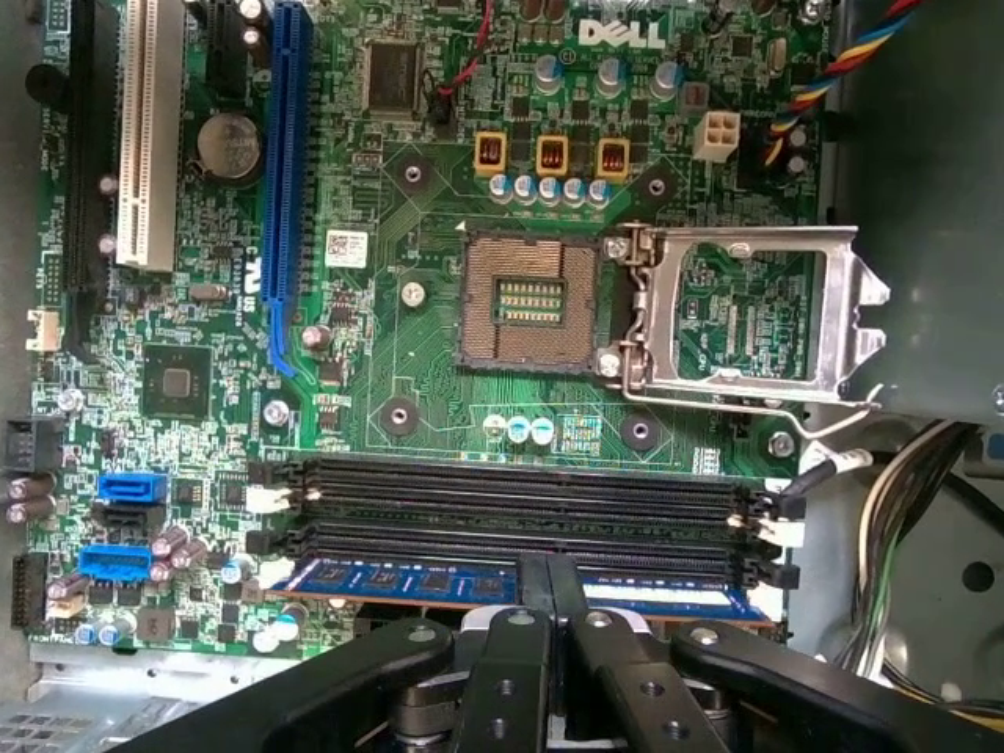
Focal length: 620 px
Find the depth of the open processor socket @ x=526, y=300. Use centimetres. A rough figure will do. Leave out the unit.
19
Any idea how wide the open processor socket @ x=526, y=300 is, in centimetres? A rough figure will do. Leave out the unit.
4
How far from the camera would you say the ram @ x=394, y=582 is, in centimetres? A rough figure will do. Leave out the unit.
18
